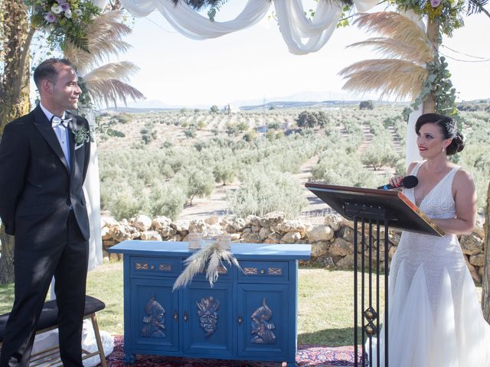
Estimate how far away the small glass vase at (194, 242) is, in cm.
391.0
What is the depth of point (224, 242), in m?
3.83
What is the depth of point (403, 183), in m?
3.15
